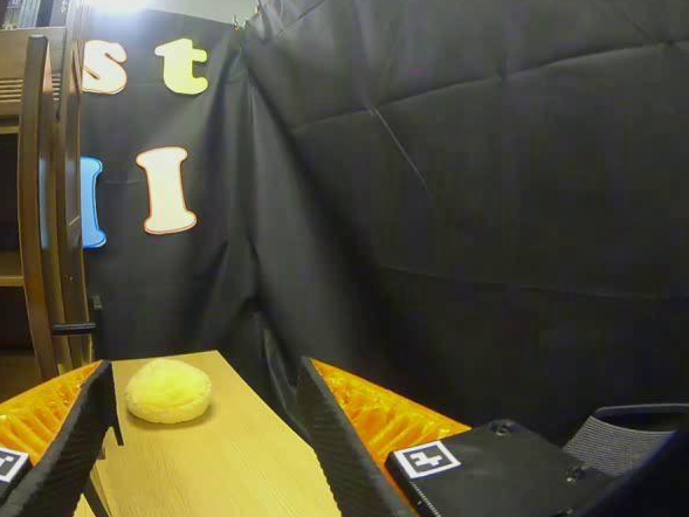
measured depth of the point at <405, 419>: 11 cm
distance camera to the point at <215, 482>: 48 cm
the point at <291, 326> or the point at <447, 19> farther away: the point at <291, 326>
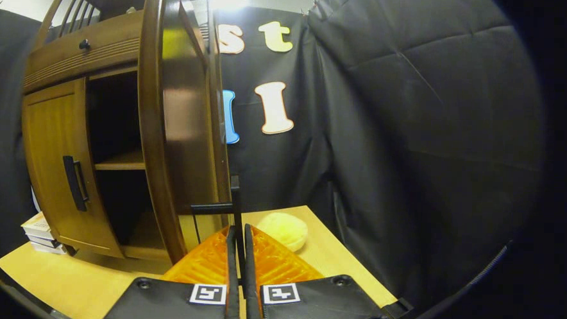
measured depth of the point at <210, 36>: 31 cm
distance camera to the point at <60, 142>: 25 cm
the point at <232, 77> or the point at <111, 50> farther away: the point at <232, 77>
